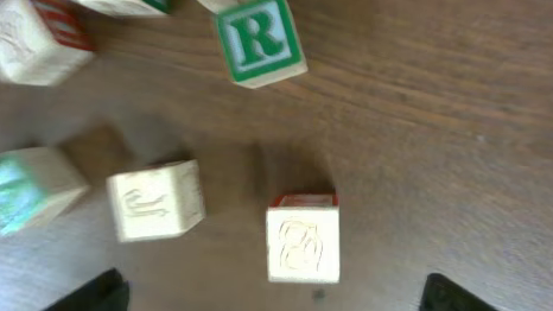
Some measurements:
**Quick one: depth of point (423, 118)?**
roughly 17.6 centimeters

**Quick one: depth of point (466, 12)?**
roughly 16.8 centimeters

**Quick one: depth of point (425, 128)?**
roughly 17.6 centimeters

